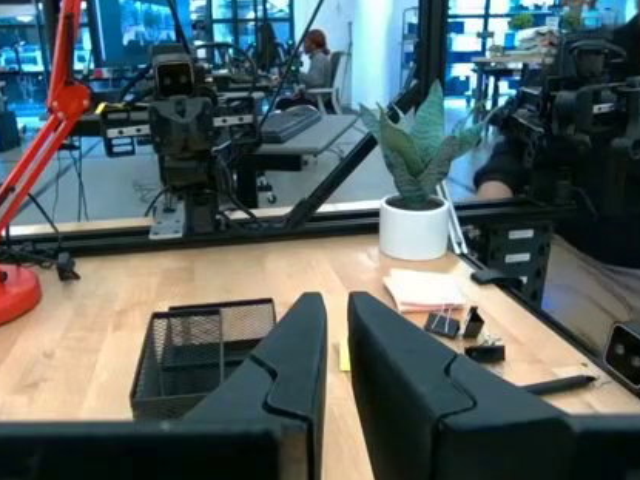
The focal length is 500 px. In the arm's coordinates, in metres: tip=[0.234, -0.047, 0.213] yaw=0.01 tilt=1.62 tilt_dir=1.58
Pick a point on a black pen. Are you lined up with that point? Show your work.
Black pen: at (563, 385)
Going straight down, the gripper lands: below the image
Error right in the image ≈ 0.223 m
Error up in the image ≈ 0.267 m
Image right, in the arm's axes = (cos(yaw), sin(yaw)) = (cos(0.01), sin(0.01)) = (1.000, 0.010)
Image up, in the arm's axes = (-sin(yaw), cos(yaw)) = (-0.010, 1.000)
Move = error right × image right + error up × image up = 0.223 × (1.000, 0.010) + 0.267 × (-0.010, 1.000) = (0.220, 0.269) m
Target = tip + move = (0.234, -0.047) + (0.220, 0.269) = (0.454, 0.222) m
Distance to move = √(0.220² + 0.269²) = 0.348 m
Lined up (within 0.02 m)? 0.348 ≥ 0.02, so no
